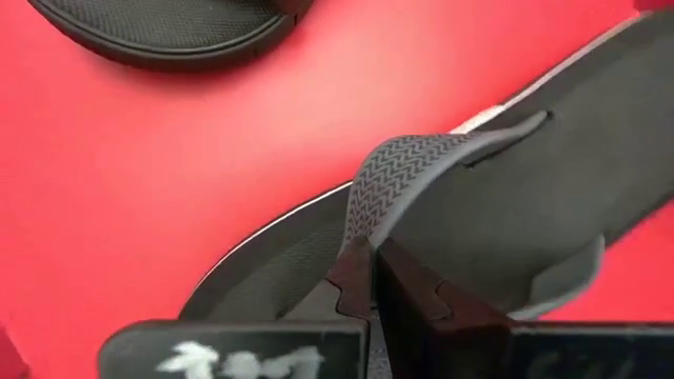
### Of the point at (398, 94) and the ribbed strap @ (405, 167), which sits deeper in the scene? Use a full sentence.
Of the point at (398, 94) and the ribbed strap @ (405, 167), the one farther from the camera is the point at (398, 94).

### Work out how far the point at (442, 310) is from the ribbed strap @ (405, 167). Use centimeters. Use a full sentence.
Measured point to point, the point at (442, 310) and the ribbed strap @ (405, 167) are 6.4 cm apart.

### distance camera the point at (110, 288)
Use centimeters. Use a full sentence.
The camera depth at the point at (110, 288) is 17.3 cm.

### how far between the point at (74, 302) and the point at (110, 288)
Use centimeters. Use a full sentence.
The straight-line distance between the point at (74, 302) and the point at (110, 288) is 1.8 cm.

### The point at (442, 310) vs the point at (299, 195), which is nearer the lens? Use a full sentence.
Weighing the point at (442, 310) against the point at (299, 195) for camera distance, the nearer is the point at (442, 310).

